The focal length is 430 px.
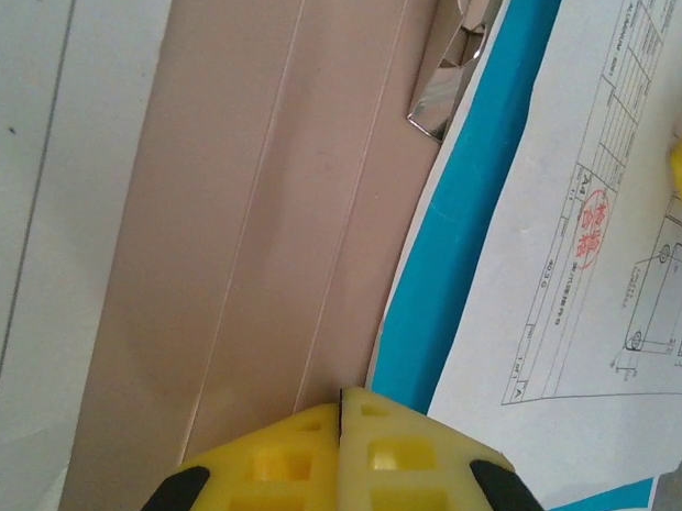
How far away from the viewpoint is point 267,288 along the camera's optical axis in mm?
82

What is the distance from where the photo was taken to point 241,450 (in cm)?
6.9

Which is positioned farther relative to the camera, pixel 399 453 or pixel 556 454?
pixel 556 454

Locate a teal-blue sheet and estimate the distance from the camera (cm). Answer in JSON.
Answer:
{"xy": [472, 209], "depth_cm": 10.8}

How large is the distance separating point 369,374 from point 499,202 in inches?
2.19

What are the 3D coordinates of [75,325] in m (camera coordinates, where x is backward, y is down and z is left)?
(-0.065, 0.011, 0.041)

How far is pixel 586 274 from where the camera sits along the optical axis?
0.475ft

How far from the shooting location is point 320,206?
0.084m

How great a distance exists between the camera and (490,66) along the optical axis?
0.101 meters

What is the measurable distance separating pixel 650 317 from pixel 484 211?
0.397 feet

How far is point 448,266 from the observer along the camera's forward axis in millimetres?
107

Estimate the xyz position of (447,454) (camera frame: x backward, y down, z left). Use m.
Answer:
(-0.065, 0.030, -0.016)

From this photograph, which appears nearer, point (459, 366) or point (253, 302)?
point (253, 302)

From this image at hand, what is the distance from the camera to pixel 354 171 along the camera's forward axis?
87mm

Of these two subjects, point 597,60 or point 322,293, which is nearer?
point 322,293

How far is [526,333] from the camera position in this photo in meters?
0.132

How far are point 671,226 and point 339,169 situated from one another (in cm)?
16.0
